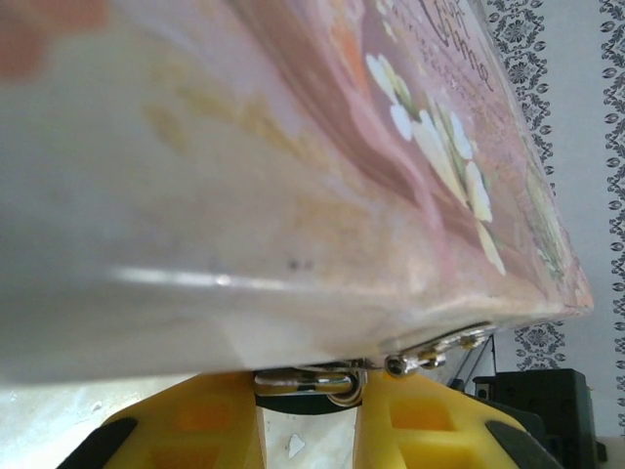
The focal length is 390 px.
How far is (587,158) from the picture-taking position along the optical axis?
1.773 feet

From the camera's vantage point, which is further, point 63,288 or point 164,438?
point 164,438

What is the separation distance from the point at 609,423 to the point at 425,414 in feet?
2.286

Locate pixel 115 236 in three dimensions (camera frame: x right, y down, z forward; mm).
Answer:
(-16, 0, 32)

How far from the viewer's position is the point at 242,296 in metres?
0.037

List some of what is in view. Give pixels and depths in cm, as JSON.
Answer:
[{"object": "silvery shackle", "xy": [337, 391], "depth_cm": 7.6}]

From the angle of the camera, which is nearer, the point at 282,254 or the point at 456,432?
the point at 282,254

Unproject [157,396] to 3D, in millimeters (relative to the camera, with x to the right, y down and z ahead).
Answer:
(-28, 30, 71)

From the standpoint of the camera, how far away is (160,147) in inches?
1.40

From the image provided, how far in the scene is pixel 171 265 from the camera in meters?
0.034

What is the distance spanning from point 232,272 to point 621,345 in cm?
71.3

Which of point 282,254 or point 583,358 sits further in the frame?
point 583,358

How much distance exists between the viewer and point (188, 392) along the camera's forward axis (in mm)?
73

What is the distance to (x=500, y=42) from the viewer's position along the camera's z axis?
1.890 feet

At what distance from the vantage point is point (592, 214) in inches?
21.59

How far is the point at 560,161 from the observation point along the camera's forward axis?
559 mm

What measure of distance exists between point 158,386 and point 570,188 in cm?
61.6

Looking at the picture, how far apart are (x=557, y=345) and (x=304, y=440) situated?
1.795 feet
